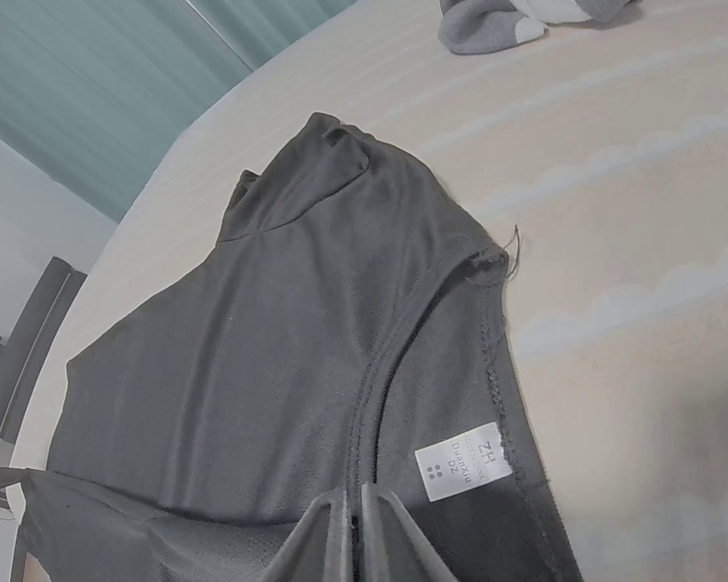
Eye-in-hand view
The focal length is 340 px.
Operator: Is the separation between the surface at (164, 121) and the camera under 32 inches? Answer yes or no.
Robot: No.
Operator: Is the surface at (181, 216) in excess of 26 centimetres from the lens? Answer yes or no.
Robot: Yes.
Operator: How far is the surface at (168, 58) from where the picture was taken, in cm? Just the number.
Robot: 128.7
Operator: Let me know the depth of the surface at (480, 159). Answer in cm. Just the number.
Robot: 19.3
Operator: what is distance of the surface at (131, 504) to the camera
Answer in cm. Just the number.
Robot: 17.2
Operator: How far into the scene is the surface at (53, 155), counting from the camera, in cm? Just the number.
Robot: 166.3
